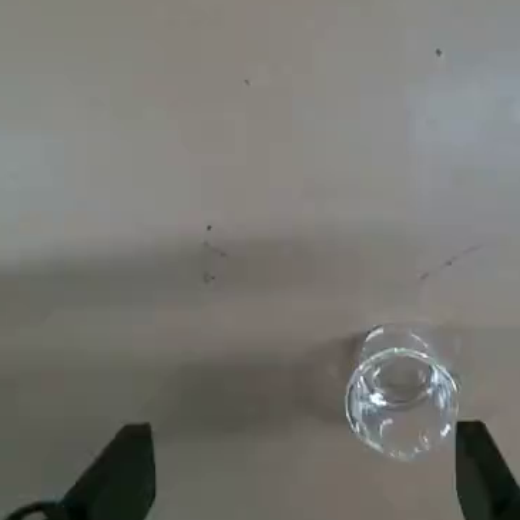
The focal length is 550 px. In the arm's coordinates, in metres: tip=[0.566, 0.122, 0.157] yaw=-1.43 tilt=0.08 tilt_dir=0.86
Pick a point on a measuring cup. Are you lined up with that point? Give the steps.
Measuring cup: pixel (401, 389)
Spot straight below the gripper: (338, 319)
Offset right in the image: about 0.034 m
Offset up in the image: about -0.039 m
Image right, in the arm's axes = (cos(yaw), sin(yaw)) = (cos(-1.43), sin(-1.43)) = (0.140, -0.990)
Image up, in the arm's axes = (-sin(yaw), cos(yaw)) = (0.990, 0.140)
Move = offset right * image right + offset up * image up = 0.034 * (0.140, -0.990) + (-0.039) * (0.990, 0.140) = (-0.034, -0.039) m
New position = tip + move = (0.566, 0.122) + (-0.034, -0.039) = (0.532, 0.083) m
Distance to move = sqrt((-0.034)^2 + (-0.039)^2) = 0.052 m
Lined up (within 0.02 m)? 0.052 >= 0.02, so no
